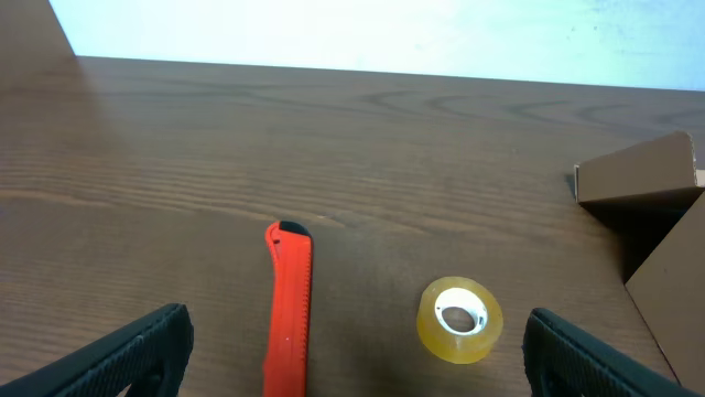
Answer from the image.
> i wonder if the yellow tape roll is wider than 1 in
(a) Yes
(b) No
(a) Yes
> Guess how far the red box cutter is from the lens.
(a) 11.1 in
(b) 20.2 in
(a) 11.1 in
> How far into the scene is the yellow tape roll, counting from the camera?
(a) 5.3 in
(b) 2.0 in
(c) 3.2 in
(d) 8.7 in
(d) 8.7 in
